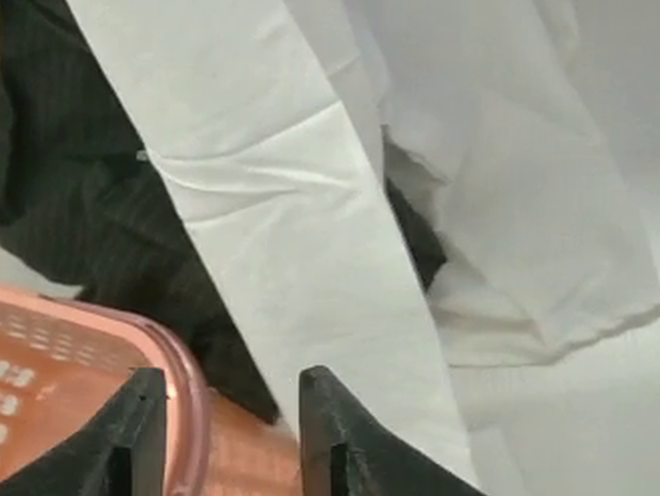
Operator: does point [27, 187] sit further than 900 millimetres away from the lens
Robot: nope
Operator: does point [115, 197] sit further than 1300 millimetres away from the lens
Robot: nope
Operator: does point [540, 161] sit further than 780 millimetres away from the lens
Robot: nope
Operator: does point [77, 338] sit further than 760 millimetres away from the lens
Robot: nope
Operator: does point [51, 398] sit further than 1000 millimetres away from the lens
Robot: nope
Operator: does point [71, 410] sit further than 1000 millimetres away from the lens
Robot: nope
